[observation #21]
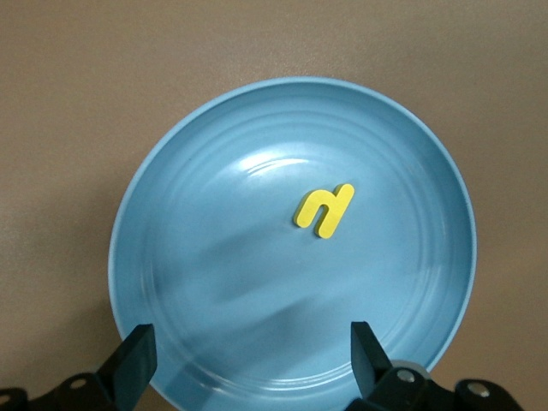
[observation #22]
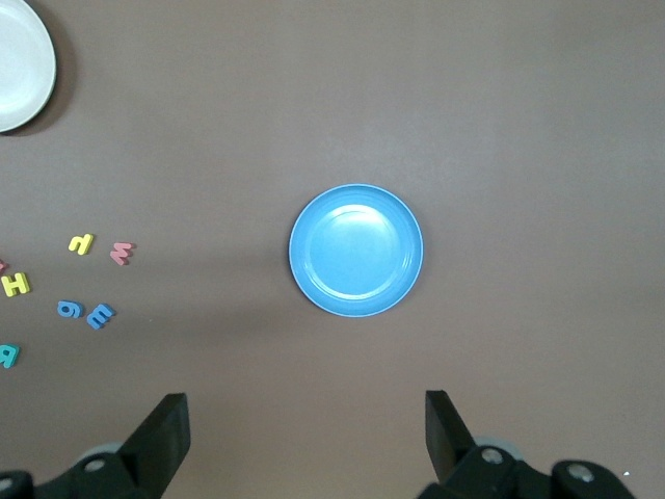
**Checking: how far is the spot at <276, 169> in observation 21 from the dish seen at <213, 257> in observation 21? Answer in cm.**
6.0

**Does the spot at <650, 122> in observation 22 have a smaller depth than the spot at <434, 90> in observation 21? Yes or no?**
no

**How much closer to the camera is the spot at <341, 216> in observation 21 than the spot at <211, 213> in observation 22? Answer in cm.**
41.4

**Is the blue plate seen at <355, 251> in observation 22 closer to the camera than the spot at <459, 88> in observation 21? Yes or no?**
no

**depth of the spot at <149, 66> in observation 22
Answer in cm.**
57.4

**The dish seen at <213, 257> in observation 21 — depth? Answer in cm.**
18.5

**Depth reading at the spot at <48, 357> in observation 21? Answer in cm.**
18.1

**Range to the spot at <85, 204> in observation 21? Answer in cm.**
17.4

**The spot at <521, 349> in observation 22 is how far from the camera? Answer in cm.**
64.4

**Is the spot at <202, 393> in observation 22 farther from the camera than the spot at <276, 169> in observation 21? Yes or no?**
yes

